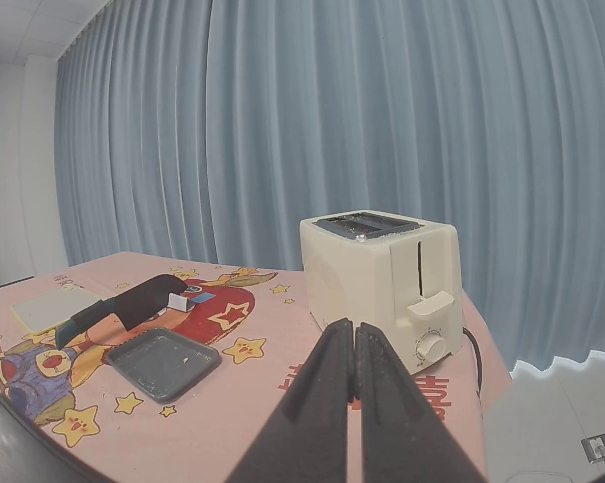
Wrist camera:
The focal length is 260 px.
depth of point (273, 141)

1117 mm

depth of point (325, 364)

77 mm

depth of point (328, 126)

987 mm

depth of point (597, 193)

582 mm

